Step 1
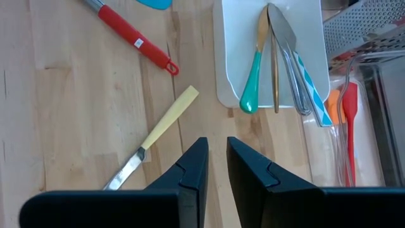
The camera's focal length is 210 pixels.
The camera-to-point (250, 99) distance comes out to 234 millimetres.
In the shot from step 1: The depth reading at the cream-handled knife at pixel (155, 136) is 283 millimetres.
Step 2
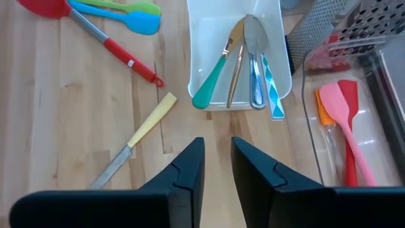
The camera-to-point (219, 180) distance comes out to 321 millimetres.
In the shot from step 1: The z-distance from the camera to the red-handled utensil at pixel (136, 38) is 284 millimetres.
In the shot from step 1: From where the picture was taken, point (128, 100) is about 286 millimetres away.
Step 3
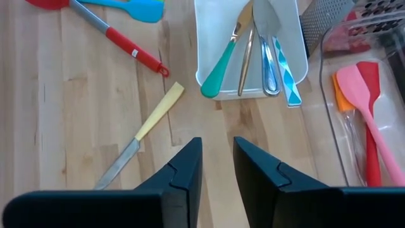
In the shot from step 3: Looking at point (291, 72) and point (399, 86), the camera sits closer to point (291, 72).
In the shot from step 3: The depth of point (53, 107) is 347 millimetres.
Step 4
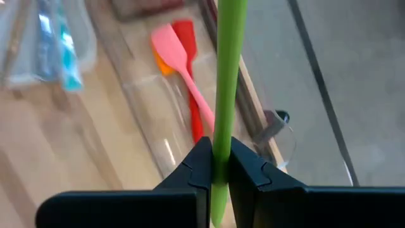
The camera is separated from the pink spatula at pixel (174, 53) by 306 millimetres.
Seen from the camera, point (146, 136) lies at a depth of 305 millimetres.
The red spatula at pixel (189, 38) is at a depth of 322 millimetres.
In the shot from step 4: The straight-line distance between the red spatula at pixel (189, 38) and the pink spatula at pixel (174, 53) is 40 millimetres.
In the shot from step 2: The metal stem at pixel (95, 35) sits 379 millimetres from the camera.
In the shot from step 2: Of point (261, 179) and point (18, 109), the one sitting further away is point (18, 109).
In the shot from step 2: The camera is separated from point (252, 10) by 361 millimetres.
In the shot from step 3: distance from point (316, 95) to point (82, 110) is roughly 381 millimetres
